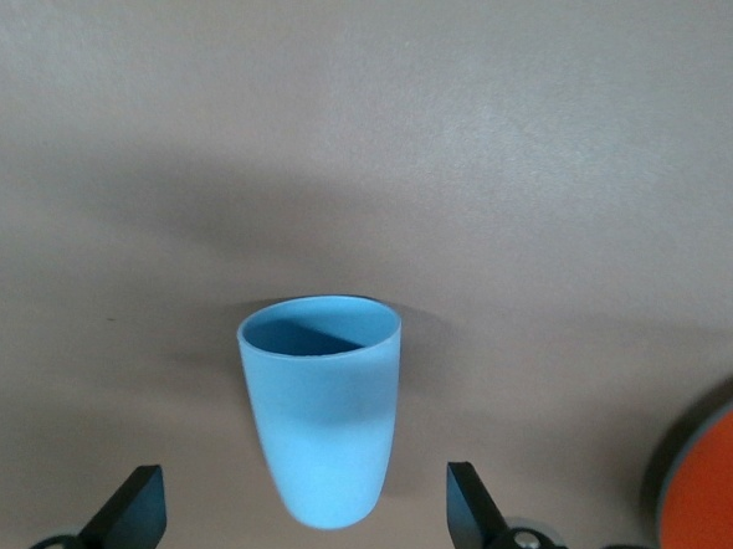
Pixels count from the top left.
If this photo were cropped to just its right half, would most of the can seen at <700, 504> survive the crop? Format: JSON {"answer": "yes"}
Suppose the can seen at <700, 504> gets flicked horizontally so it leaves the picture as soon as possible. Does it go right or left? Format: JSON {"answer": "right"}
